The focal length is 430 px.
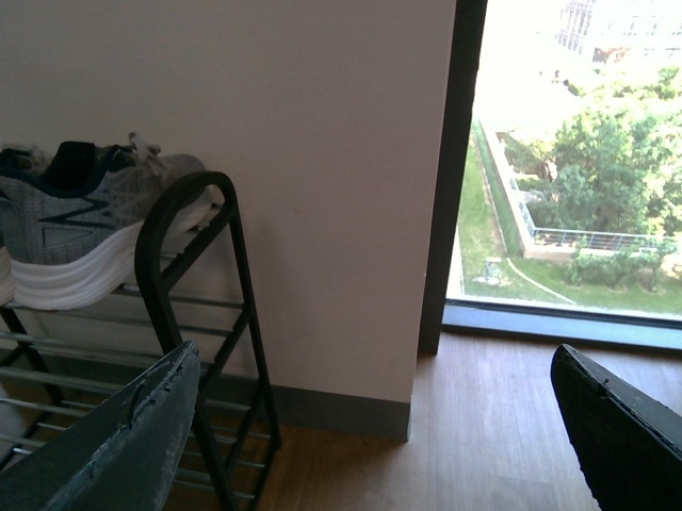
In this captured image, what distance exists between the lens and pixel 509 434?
32.84 inches

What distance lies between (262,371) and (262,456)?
0.706 ft

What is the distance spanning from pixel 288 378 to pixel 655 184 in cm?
83.9

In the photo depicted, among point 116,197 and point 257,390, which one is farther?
point 257,390

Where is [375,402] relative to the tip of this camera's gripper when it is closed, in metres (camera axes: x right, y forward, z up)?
(0.055, 0.672, -0.238)

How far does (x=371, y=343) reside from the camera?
0.688 metres

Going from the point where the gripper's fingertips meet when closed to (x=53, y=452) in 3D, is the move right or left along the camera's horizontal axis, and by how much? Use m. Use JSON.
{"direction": "left", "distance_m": 0.051}

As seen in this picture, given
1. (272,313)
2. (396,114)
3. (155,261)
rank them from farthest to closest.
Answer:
(272,313), (396,114), (155,261)

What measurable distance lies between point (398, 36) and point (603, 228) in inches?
29.29

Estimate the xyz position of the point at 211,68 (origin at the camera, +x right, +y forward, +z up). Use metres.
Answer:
(-0.148, 0.483, 0.220)

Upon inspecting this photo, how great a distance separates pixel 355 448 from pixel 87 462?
82.5 centimetres

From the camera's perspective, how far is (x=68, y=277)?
1.111ft

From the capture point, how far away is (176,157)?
0.498 m

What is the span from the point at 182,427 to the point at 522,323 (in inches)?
43.64

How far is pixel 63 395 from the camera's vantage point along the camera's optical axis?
88.7 cm

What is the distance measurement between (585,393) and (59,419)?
1.037m

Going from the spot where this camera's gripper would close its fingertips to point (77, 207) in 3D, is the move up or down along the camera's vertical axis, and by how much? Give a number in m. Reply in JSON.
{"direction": "up", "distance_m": 0.066}

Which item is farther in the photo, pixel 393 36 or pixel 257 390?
pixel 257 390

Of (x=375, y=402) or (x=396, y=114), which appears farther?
(x=375, y=402)

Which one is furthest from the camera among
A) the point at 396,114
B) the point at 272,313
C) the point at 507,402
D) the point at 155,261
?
the point at 507,402

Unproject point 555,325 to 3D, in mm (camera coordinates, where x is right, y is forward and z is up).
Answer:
(542, 1065, -164)

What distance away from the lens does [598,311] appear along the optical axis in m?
1.064

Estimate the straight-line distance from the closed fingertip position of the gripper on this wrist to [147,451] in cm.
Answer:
5.1

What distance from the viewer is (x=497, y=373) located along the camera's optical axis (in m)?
0.965

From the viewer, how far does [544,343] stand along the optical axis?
3.433 ft

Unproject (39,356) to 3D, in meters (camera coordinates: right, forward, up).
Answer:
(-0.568, 0.793, -0.181)

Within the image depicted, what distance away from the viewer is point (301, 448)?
2.662ft
